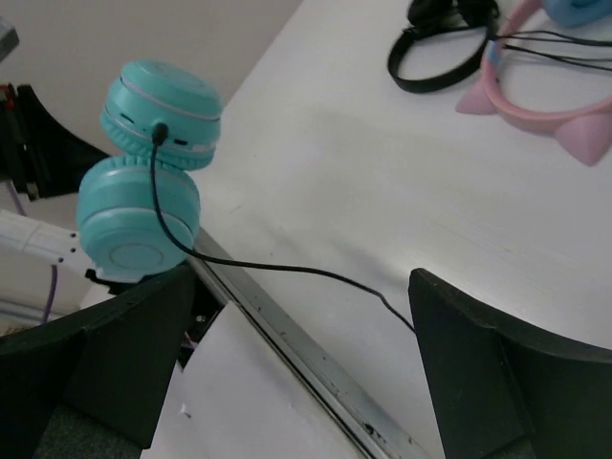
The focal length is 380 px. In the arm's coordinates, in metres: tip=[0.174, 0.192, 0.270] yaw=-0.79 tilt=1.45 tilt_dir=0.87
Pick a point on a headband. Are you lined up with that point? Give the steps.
Headband: at (580, 129)
Spot straight below the gripper: (477, 373)
Gap right in the picture ≈ 0.142 m
Gap up in the picture ≈ 0.196 m
Picture right, in the arm's axes = (cos(yaw), sin(yaw)) = (cos(-0.79), sin(-0.79)) = (0.704, -0.710)
Picture up, in the arm's axes = (-sin(yaw), cos(yaw)) = (0.710, 0.704)
Move = gap right · picture right + gap up · picture up = 0.142 · (0.704, -0.710) + 0.196 · (0.710, 0.704) = (0.239, 0.037) m
Target = tip + move = (0.174, 0.192) + (0.239, 0.037) = (0.413, 0.229) m
Distance to move = √(0.239² + 0.037²) = 0.242 m
Lined up (within 0.02 m)? 0.242 ≥ 0.02, so no
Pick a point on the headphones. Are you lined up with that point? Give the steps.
Headphones: at (124, 239)
Spot straight below the gripper: (477, 373)
Gap right in the picture ≈ -0.136 m
Gap up in the picture ≈ 0.056 m
Picture right, in the arm's axes = (cos(yaw), sin(yaw)) = (cos(-0.79), sin(-0.79)) = (0.704, -0.710)
Picture up, in the arm's axes = (-sin(yaw), cos(yaw)) = (0.710, 0.704)
Move = gap right · picture right + gap up · picture up = -0.136 · (0.704, -0.710) + 0.056 · (0.710, 0.704) = (-0.056, 0.136) m
Target = tip + move = (0.174, 0.192) + (-0.056, 0.136) = (0.118, 0.328) m
Distance to move = √((-0.056)² + 0.136²) = 0.147 m
Lined up (within 0.02 m)? 0.147 ≥ 0.02, so no
